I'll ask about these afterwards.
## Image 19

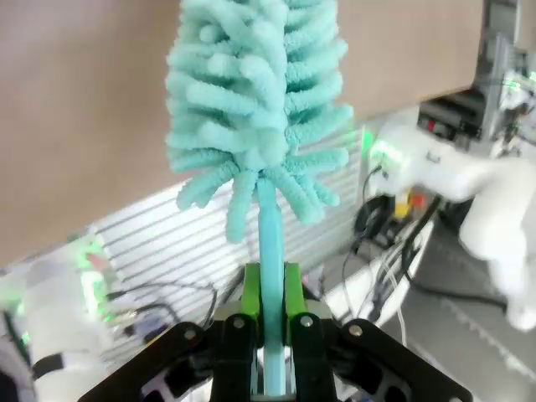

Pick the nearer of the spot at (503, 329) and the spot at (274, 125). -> the spot at (274, 125)
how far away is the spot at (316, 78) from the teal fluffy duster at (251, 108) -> about 31 mm
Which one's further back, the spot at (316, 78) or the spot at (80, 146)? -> the spot at (80, 146)
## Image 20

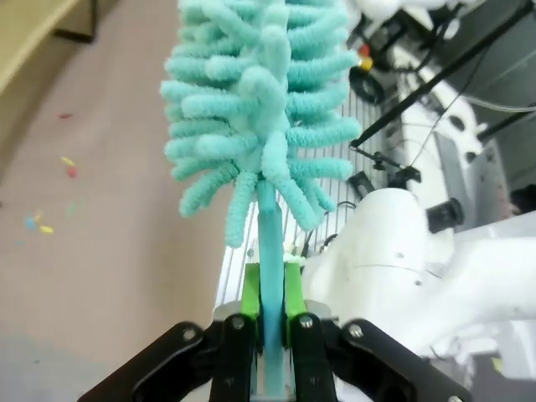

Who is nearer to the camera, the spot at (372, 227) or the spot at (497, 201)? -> the spot at (372, 227)
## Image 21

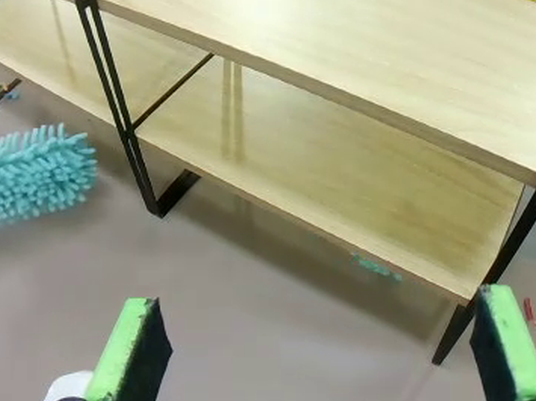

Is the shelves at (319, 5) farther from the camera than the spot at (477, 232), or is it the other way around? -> the spot at (477, 232)
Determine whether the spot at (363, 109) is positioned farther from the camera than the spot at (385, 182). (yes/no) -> no
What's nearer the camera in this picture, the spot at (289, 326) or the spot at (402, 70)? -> the spot at (402, 70)
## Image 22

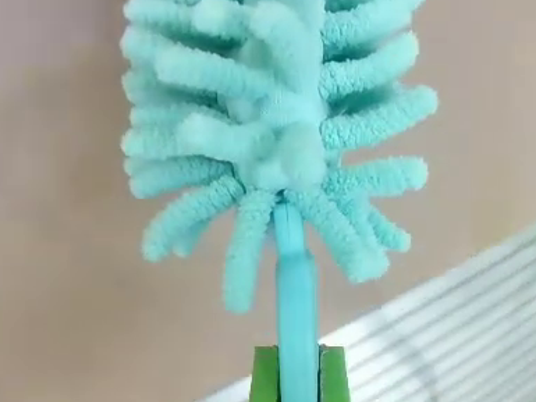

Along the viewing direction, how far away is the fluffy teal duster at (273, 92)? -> about 107 mm
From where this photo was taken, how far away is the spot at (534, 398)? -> about 693 mm
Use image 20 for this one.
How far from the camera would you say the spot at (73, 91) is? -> about 478 mm
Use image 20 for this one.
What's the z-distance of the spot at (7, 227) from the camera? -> about 366 mm
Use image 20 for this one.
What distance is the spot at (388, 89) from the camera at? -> about 1071 mm
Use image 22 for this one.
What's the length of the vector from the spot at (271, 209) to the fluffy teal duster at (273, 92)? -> about 28 mm
